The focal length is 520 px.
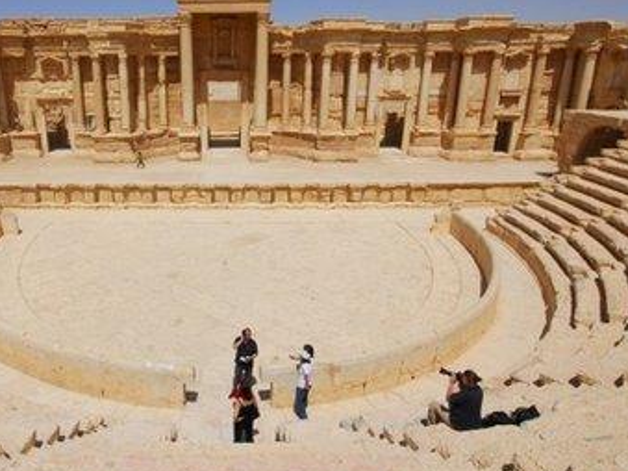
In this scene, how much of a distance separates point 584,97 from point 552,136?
221cm

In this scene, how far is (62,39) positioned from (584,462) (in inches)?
1051

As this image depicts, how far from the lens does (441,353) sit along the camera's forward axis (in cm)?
1010

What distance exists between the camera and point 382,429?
754cm

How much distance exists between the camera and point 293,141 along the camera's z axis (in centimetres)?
2648

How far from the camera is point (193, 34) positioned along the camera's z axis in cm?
2535

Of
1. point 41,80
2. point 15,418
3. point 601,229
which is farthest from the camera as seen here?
point 41,80

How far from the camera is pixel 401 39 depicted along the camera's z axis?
26772 millimetres

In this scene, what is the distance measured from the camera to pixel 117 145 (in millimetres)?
23075

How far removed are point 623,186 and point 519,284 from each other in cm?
451

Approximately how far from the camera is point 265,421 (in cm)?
815

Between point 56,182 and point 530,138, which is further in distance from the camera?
point 530,138

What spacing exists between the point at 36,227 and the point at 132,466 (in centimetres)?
1322

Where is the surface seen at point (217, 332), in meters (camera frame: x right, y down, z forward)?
(-2.01, 1.99, 10.45)

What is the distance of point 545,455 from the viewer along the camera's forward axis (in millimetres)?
5555

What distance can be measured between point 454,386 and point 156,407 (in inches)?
178

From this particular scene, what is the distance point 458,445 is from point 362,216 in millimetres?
12827

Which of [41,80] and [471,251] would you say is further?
[41,80]

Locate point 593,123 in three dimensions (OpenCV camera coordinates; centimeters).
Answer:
(989, -411, 2113)

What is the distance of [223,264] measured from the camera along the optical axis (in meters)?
13.8

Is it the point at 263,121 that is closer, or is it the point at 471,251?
the point at 471,251

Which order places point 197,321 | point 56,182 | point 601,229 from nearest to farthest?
point 197,321 < point 601,229 < point 56,182

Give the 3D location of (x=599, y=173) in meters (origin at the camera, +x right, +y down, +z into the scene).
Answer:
(8.07, -1.83, 16.97)
